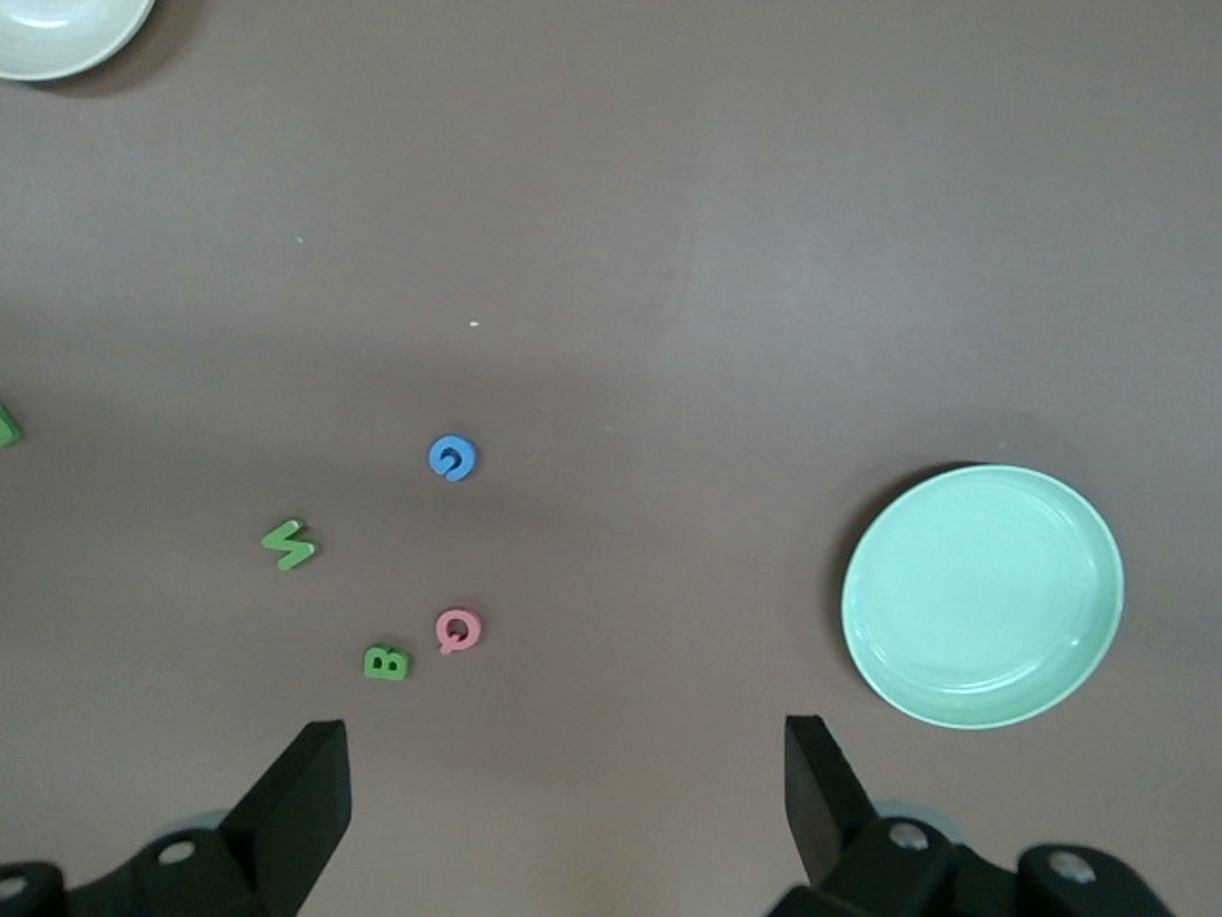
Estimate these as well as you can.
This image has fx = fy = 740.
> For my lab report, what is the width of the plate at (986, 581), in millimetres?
195 mm.
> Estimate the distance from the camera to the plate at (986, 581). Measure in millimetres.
538 mm.
